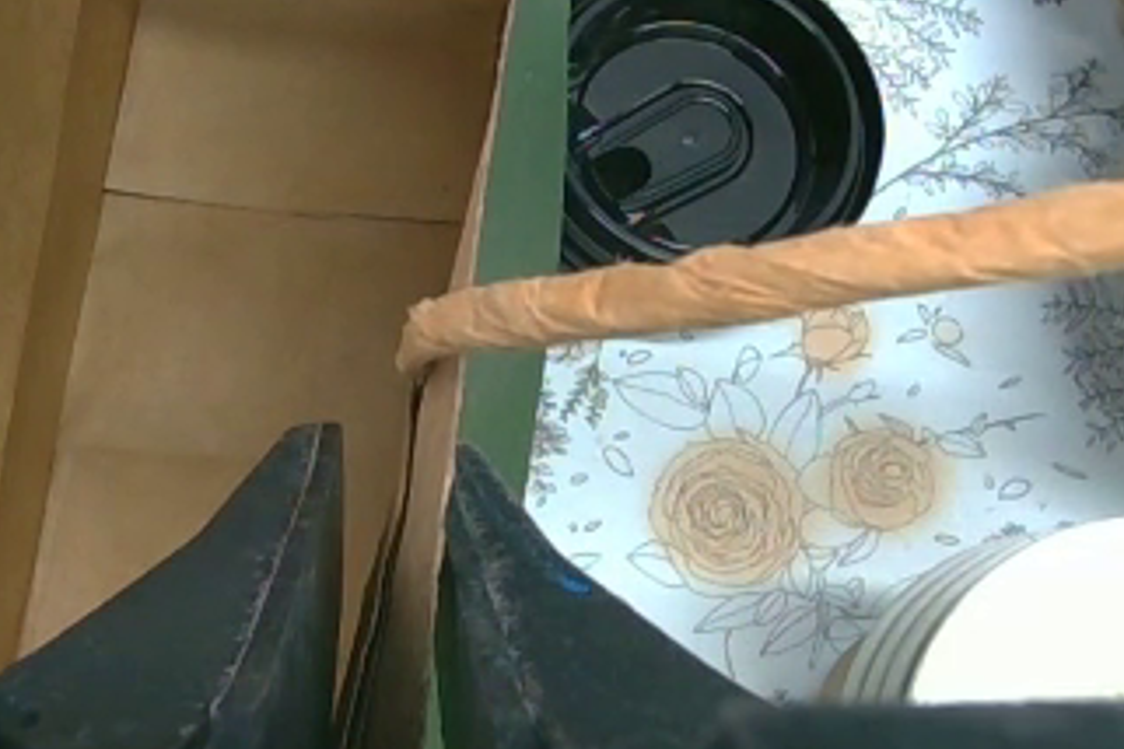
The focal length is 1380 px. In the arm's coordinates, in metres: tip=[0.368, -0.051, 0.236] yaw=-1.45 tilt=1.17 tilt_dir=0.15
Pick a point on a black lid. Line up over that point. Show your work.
Black lid: pixel (723, 89)
Going straight down, the gripper lands at: (435, 615)
Error right in the picture ≈ 0.075 m
Error up in the picture ≈ 0.130 m
Picture right, in the arm's axes = (cos(yaw), sin(yaw)) = (cos(-1.45), sin(-1.45)) = (0.121, -0.993)
Picture up, in the arm's axes = (-sin(yaw), cos(yaw)) = (0.993, 0.121)
Move = error right × picture right + error up × picture up = 0.075 × (0.121, -0.993) + 0.130 × (0.993, 0.121) = (0.138, -0.059) m
New position = tip + move = (0.368, -0.051) + (0.138, -0.059) = (0.506, -0.110) m
Length of the move = √(0.138² + (-0.059)²) = 0.150 m
Lined up before moving (within 0.02 m)? 0.150 ≥ 0.02, so no
